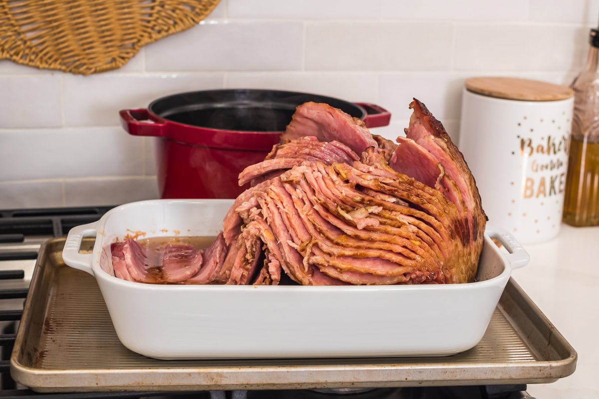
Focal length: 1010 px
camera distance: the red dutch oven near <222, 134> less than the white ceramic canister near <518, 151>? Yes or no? Yes.
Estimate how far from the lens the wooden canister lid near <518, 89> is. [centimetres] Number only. 120.8
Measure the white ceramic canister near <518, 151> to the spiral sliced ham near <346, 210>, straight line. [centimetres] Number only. 41.3
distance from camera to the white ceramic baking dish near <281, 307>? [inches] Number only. 31.5
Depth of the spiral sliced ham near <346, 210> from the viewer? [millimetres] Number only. 841
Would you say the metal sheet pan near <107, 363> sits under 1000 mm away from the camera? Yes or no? Yes.
